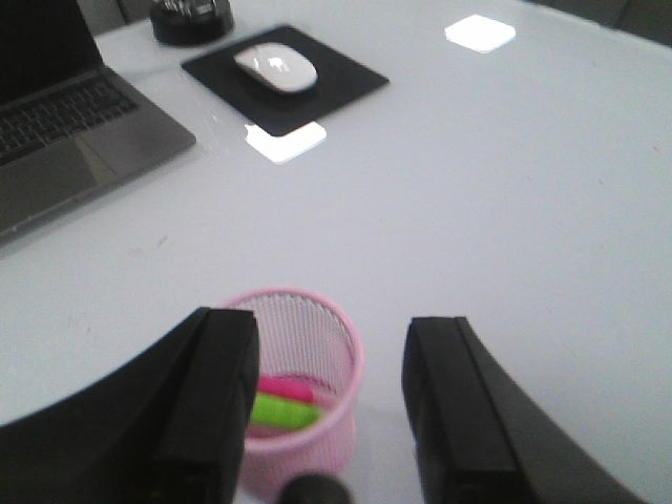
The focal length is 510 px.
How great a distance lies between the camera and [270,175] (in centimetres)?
48.9

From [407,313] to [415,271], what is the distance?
4.0 cm

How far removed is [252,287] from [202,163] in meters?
0.164

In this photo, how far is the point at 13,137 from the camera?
52.6 cm

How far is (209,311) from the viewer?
0.364 ft

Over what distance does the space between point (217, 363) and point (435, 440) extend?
4.1 centimetres

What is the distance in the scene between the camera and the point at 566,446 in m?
0.074

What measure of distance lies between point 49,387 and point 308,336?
19.4 centimetres

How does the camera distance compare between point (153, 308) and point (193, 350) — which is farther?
point (153, 308)

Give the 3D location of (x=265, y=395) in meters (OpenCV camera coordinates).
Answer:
(-0.037, 0.086, 0.266)

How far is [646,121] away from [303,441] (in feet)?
1.597

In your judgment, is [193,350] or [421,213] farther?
[421,213]

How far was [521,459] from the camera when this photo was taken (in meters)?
0.072

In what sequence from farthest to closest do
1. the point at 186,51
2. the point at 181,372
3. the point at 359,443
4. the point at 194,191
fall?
the point at 186,51 > the point at 194,191 > the point at 359,443 > the point at 181,372

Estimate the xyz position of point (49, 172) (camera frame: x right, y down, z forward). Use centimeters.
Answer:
(-26.9, -5.2, 48.6)

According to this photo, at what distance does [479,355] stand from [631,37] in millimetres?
685

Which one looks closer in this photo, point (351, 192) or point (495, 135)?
point (351, 192)

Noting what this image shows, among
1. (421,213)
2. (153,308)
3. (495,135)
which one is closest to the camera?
(153,308)

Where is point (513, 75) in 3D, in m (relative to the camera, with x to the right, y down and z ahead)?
(0.202, -0.175, 0.591)

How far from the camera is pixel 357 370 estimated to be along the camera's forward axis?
23.5 centimetres

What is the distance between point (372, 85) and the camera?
0.583 meters

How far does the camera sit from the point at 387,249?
0.422 m

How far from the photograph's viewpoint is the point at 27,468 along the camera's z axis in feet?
0.200
